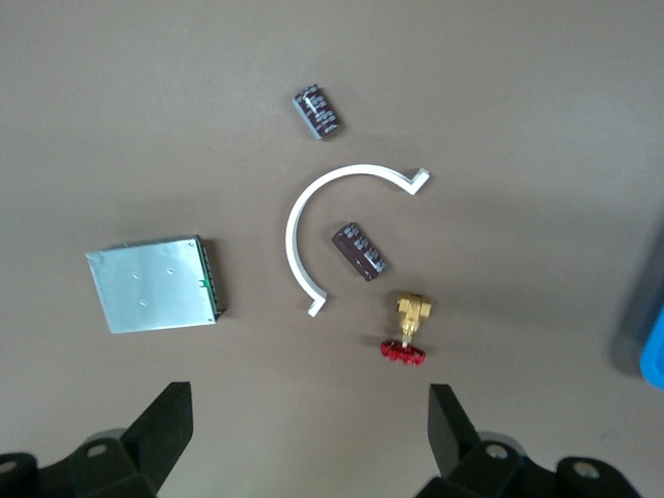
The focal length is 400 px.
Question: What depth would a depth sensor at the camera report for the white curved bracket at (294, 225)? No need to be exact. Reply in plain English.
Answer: I'd estimate 43 centimeters.

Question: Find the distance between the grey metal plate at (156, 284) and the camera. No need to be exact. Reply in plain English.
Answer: The grey metal plate at (156, 284) sits about 44 centimeters away.

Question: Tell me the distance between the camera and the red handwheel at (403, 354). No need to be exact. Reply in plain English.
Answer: Its depth is about 43 centimeters.

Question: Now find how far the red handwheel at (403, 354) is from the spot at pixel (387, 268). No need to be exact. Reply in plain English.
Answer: roughly 10 centimeters

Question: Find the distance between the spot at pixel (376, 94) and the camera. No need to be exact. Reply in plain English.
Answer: 41 centimeters from the camera.

